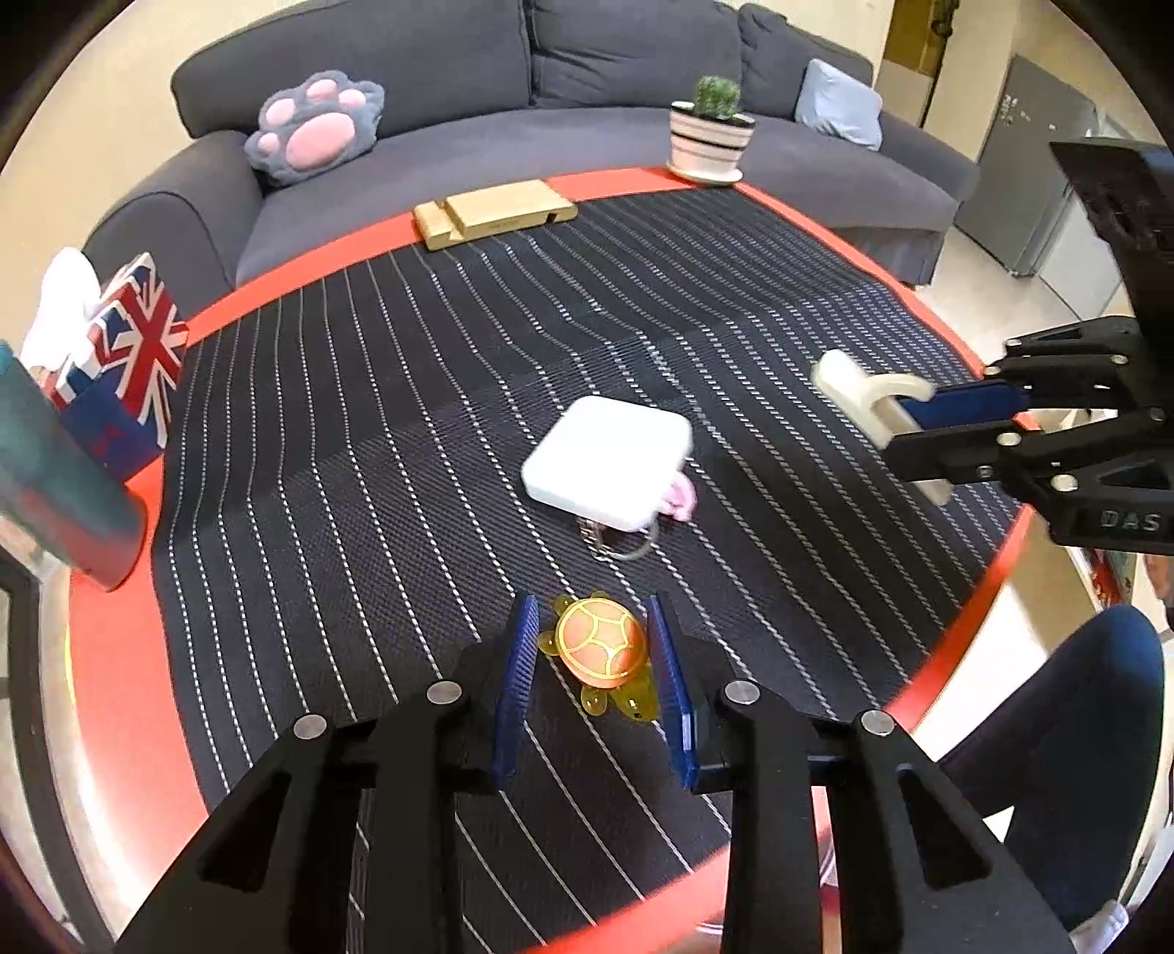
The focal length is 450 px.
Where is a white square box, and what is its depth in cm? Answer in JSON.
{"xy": [609, 459], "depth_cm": 17.9}
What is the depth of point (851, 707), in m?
0.147
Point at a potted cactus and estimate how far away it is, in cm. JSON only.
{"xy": [711, 133], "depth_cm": 34.4}
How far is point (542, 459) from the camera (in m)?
0.181
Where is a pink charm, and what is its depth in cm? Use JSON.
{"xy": [679, 505], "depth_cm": 18.0}
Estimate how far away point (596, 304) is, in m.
0.265
